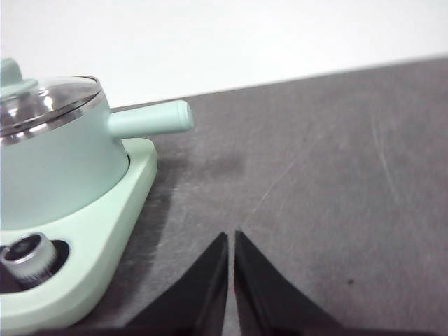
1. Is the pointing axis of your fingers within 0.032 m of the side handle?
No
2. The small knob closer than 0.1 m to the fingertips?
No
3. What's the remaining forward stroke to the side handle in m? No need to be exact. Use a full sentence.
The side handle lies ahead of the gripper tips, along the gripper axis, by 0.20 m.
